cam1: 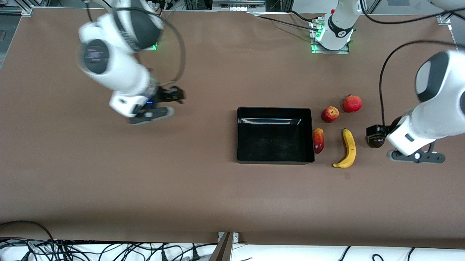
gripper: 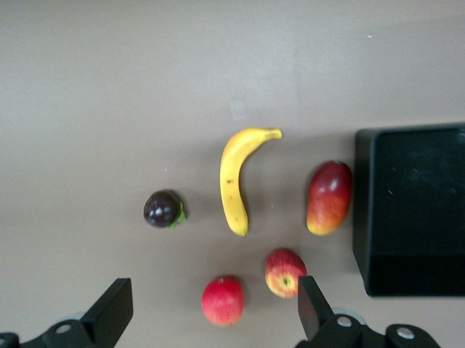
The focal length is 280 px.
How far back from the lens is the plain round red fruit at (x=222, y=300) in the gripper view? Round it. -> Roughly 47 cm.
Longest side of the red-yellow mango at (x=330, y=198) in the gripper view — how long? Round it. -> It's 11 cm long.
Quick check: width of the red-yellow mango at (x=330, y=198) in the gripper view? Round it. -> Around 6 cm across.
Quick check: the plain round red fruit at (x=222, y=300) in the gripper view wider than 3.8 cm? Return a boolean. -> True
